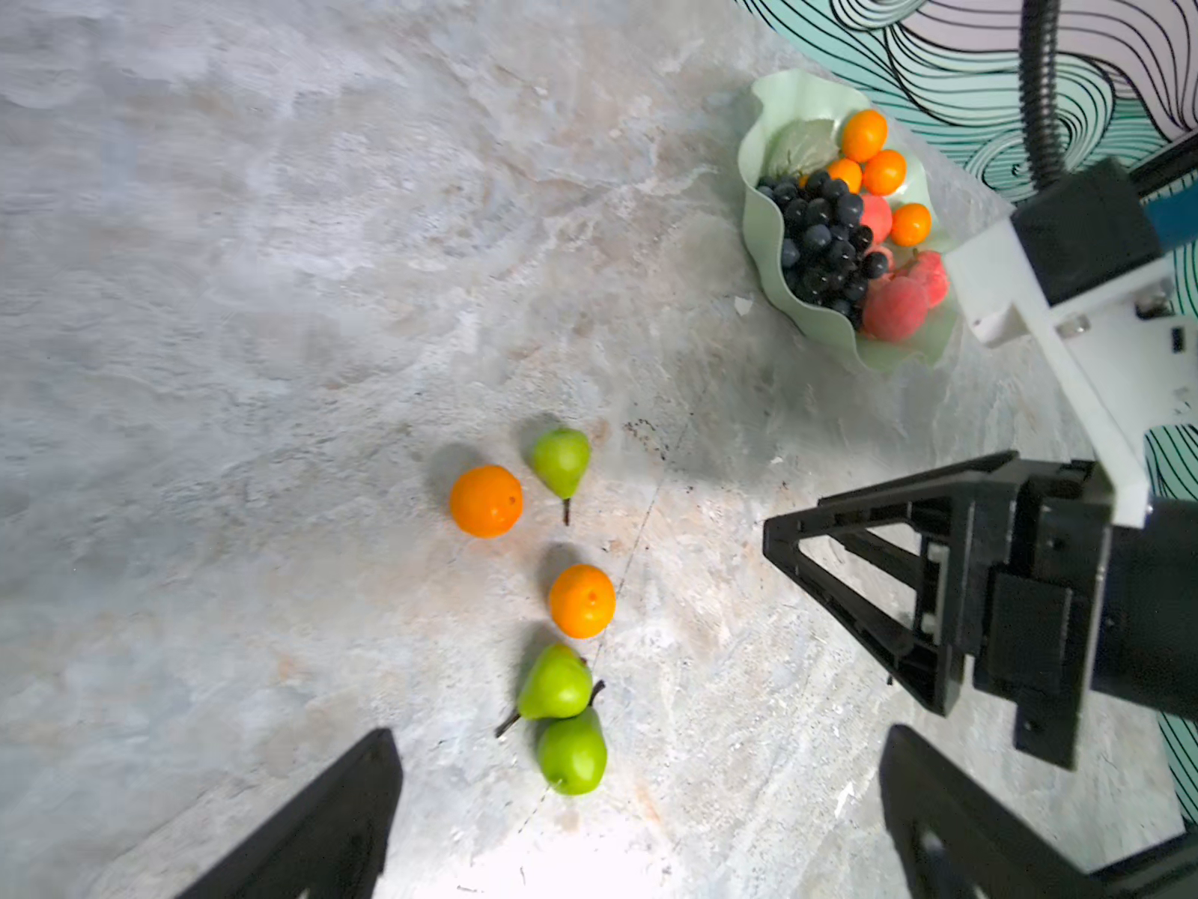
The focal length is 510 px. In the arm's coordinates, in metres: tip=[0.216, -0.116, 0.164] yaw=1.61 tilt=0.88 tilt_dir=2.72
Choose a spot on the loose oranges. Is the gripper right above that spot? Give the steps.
Loose oranges: pixel (485, 502)
Going straight down, the gripper lands at: (467, 683)
Offset right in the picture ≈ -0.004 m
Offset up in the picture ≈ 0.071 m
Picture right, in the arm's axes = (cos(yaw), sin(yaw)) = (cos(1.61), sin(1.61)) = (-0.039, 0.999)
Picture up, in the arm's axes = (-sin(yaw), cos(yaw)) = (-0.999, -0.039)
Move = offset right × picture right + offset up × picture up = -0.004 × (-0.039, 0.999) + 0.071 × (-0.999, -0.039) = (-0.071, -0.007) m
Goal = tip + move = (0.216, -0.116) + (-0.071, -0.007) = (0.145, -0.123) m
Distance to move = √((-0.071)² + (-0.007)²) = 0.071 m
Lined up (within 0.02 m)? 0.071 ≥ 0.02, so no
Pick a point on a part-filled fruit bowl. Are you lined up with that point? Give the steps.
Part-filled fruit bowl: pixel (758, 226)
Going straight down, the gripper lands at: (467, 683)
Offset right in the picture ≈ 0.158 m
Offset up in the picture ≈ 0.265 m
Picture right, in the arm's axes = (cos(yaw), sin(yaw)) = (cos(1.61), sin(1.61)) = (-0.039, 0.999)
Picture up, in the arm's axes = (-sin(yaw), cos(yaw)) = (-0.999, -0.039)
Move = offset right × picture right + offset up × picture up = 0.158 × (-0.039, 0.999) + 0.265 × (-0.999, -0.039) = (-0.271, 0.148) m
Goal = tip + move = (0.216, -0.116) + (-0.271, 0.148) = (-0.055, 0.032) m
Distance to move = √((-0.271)² + 0.148²) = 0.309 m
Lined up (within 0.02 m)? 0.309 ≥ 0.02, so no
